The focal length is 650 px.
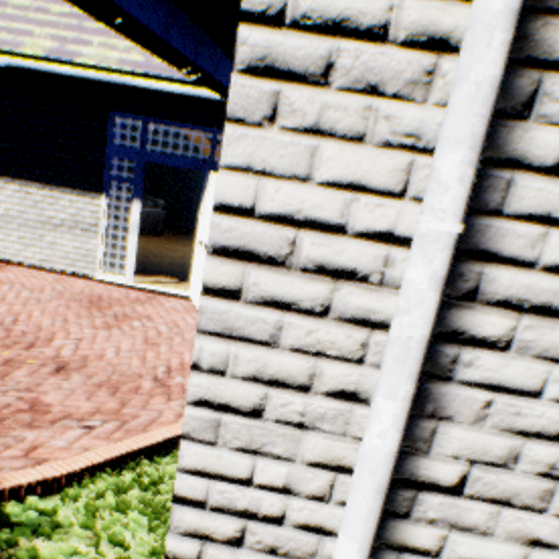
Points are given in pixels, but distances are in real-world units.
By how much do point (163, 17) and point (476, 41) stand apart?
3536 mm

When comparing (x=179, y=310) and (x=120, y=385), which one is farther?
(x=179, y=310)

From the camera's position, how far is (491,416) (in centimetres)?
190

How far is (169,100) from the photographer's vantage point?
1172 centimetres

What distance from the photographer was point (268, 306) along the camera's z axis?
1902 millimetres

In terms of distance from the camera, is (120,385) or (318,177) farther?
(120,385)

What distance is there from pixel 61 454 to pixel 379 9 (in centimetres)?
444

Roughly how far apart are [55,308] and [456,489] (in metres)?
8.83

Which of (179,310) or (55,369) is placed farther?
(179,310)

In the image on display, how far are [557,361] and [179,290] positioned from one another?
35.7ft

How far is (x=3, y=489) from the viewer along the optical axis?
432 cm

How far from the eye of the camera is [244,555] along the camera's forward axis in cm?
203

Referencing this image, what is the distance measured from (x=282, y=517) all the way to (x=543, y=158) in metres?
1.26

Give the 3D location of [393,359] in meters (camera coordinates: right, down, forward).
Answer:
(0.31, 0.23, 1.77)

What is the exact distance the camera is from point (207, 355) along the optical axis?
1938mm

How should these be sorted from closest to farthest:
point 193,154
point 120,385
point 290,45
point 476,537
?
point 290,45, point 476,537, point 120,385, point 193,154

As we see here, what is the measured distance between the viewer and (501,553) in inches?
77.4

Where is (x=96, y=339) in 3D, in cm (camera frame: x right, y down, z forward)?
(-250, 84, 865)

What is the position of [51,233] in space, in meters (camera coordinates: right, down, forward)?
(-4.27, -0.77, 12.22)

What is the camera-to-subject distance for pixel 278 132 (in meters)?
1.83

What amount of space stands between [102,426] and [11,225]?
7607 mm

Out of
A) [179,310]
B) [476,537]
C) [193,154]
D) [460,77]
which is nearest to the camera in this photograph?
[460,77]

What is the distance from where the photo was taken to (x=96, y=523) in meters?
4.27
